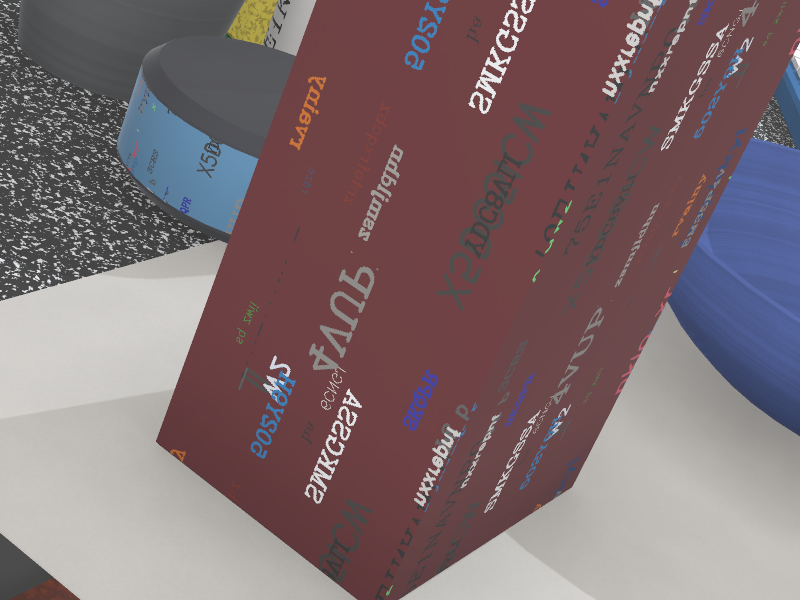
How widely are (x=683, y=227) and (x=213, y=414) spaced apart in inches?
4.52

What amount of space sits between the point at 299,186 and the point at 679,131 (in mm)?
78

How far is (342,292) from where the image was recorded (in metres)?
0.327

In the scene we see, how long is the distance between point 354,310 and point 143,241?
0.140 meters

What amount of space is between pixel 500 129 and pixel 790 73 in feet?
1.927

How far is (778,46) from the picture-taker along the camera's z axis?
348mm

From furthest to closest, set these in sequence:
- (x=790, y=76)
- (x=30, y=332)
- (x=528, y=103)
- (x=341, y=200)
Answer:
(x=790, y=76) → (x=30, y=332) → (x=341, y=200) → (x=528, y=103)

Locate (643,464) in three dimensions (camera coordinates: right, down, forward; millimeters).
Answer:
(67, 45, 441)

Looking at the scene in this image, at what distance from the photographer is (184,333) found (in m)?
0.411

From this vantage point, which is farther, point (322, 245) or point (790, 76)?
point (790, 76)

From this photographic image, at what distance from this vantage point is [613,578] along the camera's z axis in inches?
15.18

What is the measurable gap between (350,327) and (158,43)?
8.76 inches

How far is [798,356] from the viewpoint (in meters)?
0.439

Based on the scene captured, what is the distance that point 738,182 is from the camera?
57.3cm

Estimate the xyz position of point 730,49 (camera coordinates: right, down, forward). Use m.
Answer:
(0.067, -0.051, 0.322)

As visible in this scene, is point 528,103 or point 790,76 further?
point 790,76

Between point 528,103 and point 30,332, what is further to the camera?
point 30,332

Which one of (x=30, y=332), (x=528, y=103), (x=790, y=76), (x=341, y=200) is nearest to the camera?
(x=528, y=103)

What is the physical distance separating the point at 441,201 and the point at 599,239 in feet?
0.114

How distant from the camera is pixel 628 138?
30.2cm

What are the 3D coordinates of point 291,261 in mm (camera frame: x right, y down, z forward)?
(-23, -8, 332)

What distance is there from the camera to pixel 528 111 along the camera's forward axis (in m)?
0.296

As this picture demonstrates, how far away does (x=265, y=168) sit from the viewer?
13.03 inches
